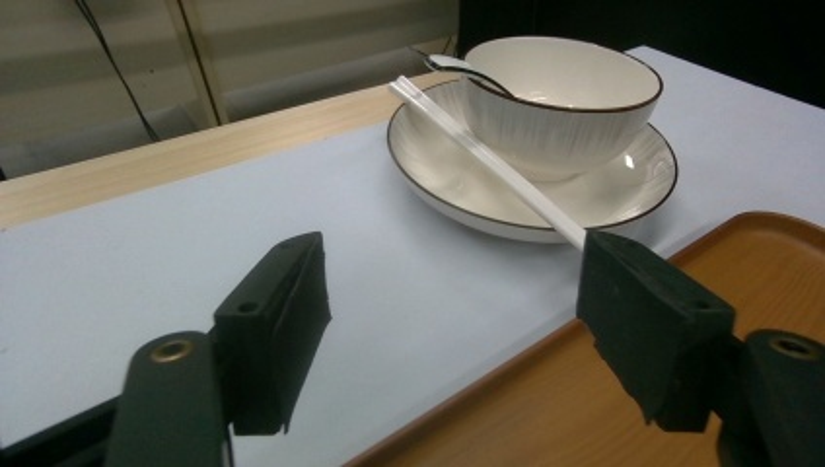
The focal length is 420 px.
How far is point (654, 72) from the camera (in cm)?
24.7
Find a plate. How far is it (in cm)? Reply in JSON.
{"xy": [608, 197], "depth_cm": 26.3}
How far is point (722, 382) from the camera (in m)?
0.065
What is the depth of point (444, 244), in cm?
24.2
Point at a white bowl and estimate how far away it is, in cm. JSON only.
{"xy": [586, 90], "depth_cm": 28.3}
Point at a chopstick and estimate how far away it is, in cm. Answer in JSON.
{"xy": [401, 86], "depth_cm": 29.8}
